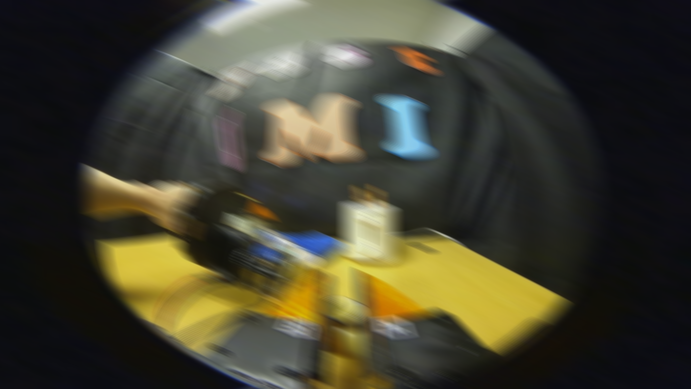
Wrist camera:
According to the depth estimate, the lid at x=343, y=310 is 4.0 in from the camera.
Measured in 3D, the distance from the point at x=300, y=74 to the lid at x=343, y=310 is 39.9 in.
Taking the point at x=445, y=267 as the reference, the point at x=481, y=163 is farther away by 7.1 in.
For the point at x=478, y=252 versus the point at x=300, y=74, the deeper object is the point at x=300, y=74.
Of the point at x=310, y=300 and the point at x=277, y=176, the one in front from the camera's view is the point at x=310, y=300.
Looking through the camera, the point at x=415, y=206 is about 24.3 in away.
